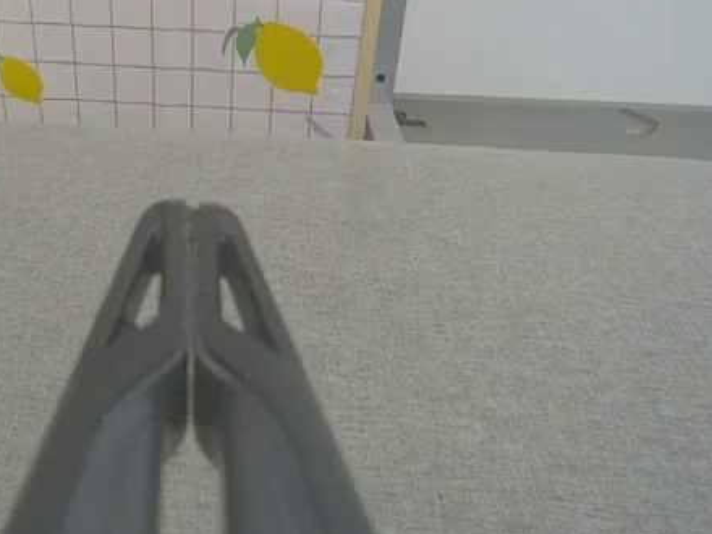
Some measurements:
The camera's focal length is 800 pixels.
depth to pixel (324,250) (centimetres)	35.9
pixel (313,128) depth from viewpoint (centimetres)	99.0
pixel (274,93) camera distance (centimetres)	96.0
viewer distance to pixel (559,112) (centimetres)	122.1
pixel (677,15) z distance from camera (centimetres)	111.4
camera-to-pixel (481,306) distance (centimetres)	34.1
